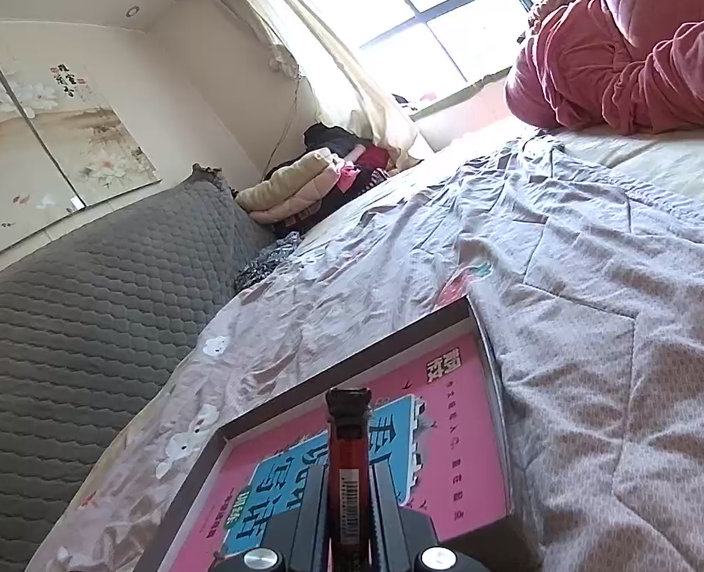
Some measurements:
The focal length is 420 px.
The camera is separated from pixel [91, 135] by 165.6 cm.
The camera is separated from pixel [581, 544] by 12.3 cm.
The camera is separated from pixel [206, 191] by 191.0 cm.
The camera is separated from pixel [492, 161] by 84.8 cm.
The camera is separated from pixel [408, 310] by 47.1 cm.
The camera is separated from pixel [249, 75] by 273.2 cm.
